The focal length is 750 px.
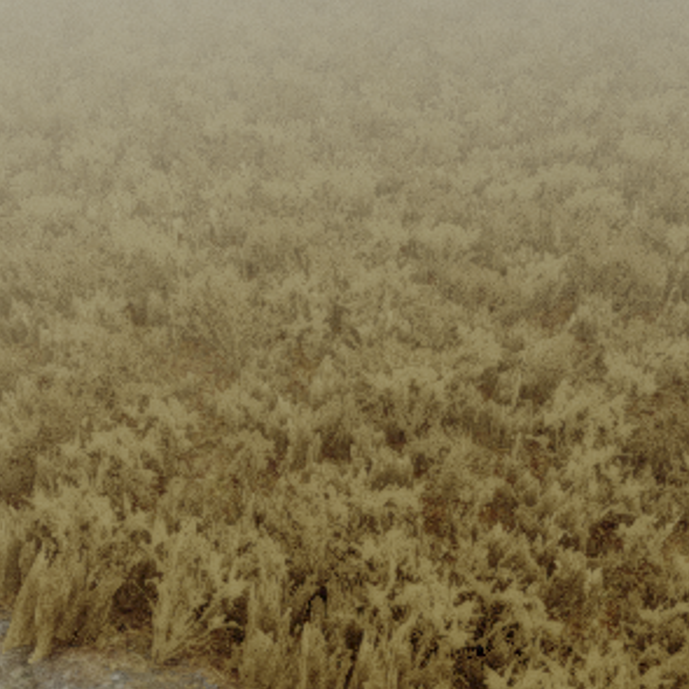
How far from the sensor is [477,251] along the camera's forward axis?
8052 mm

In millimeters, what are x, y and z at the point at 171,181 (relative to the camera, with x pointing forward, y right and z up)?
(8531, -1955, 1768)

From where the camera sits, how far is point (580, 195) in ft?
27.3

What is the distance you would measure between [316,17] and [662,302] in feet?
34.5

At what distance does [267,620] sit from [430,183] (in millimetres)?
6552

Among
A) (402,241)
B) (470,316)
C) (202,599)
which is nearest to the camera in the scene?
(202,599)

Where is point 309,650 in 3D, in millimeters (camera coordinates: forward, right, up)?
(3585, -180, -1546)

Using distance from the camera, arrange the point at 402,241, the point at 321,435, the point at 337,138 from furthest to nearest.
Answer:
the point at 337,138, the point at 402,241, the point at 321,435

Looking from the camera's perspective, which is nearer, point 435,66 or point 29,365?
point 29,365

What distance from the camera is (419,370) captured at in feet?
17.1

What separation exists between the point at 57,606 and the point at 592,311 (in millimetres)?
5343

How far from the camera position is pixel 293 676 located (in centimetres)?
355

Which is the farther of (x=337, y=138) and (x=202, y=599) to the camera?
(x=337, y=138)

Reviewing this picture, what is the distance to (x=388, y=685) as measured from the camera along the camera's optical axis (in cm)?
330

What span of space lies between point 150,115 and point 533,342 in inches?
238

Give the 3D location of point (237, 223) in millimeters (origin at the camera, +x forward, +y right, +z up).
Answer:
(8044, -1156, 1227)

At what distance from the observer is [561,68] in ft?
43.0

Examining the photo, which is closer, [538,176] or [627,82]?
[538,176]

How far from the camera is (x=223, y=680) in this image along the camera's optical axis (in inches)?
142

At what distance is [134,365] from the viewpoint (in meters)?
5.62

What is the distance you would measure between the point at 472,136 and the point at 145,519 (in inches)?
341

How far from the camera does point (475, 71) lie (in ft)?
42.4

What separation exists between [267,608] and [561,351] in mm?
3224
